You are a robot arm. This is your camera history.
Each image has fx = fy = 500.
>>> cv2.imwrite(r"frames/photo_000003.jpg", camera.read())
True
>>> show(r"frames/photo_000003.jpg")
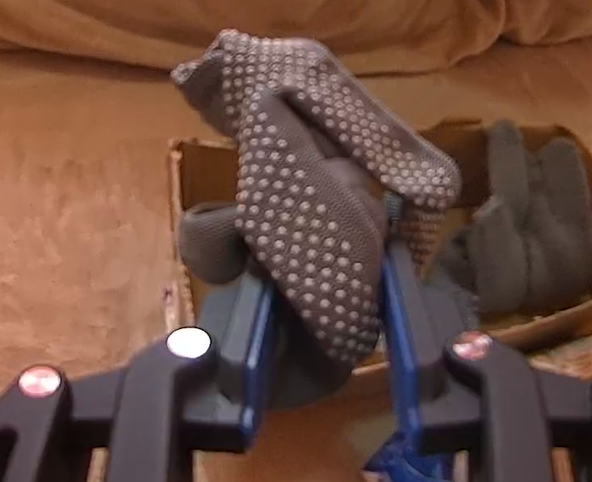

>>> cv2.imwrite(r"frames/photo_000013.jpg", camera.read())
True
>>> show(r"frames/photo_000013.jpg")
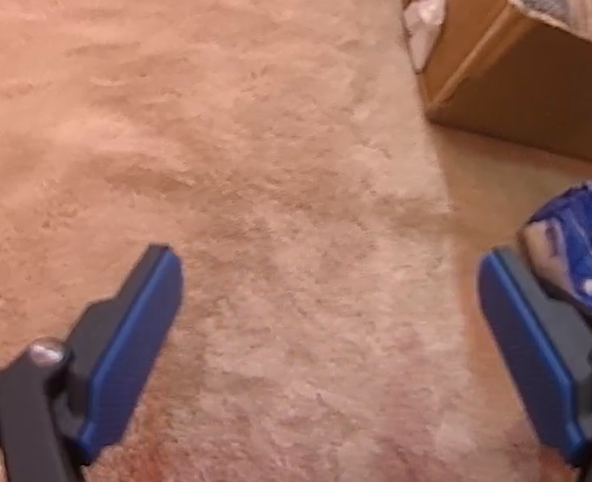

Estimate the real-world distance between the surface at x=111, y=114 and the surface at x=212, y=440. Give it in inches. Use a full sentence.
The segment joining the surface at x=111, y=114 and the surface at x=212, y=440 has a length of 4.4 inches.

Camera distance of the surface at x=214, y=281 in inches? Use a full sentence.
The camera sees the surface at x=214, y=281 at a depth of 5.9 inches.

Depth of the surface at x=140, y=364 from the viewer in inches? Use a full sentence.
The surface at x=140, y=364 appears at a camera distance of 3.8 inches.

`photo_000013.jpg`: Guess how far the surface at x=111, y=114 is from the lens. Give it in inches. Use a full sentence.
Along the camera's viewing axis, the surface at x=111, y=114 is 6.3 inches out.

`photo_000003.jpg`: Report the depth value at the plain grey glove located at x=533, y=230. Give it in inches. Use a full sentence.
The distance from the camera to the plain grey glove located at x=533, y=230 is 10.3 inches.

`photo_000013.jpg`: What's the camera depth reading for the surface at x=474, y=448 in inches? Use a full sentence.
From the lens, the surface at x=474, y=448 is about 6.0 inches away.

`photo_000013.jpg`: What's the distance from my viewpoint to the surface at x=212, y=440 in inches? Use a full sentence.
The distance from the camera to the surface at x=212, y=440 is 5.2 inches.

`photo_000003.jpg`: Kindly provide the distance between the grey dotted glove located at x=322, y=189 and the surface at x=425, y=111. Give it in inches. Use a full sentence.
Going straight from the grey dotted glove located at x=322, y=189 to the surface at x=425, y=111 covers 12.0 inches.

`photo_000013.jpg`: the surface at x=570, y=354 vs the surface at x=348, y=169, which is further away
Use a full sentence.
Between the surface at x=570, y=354 and the surface at x=348, y=169, the one lying at greater depth is the surface at x=348, y=169.

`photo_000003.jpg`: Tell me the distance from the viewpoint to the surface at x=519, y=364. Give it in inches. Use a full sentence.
The z-distance from the camera to the surface at x=519, y=364 is 2.9 inches.

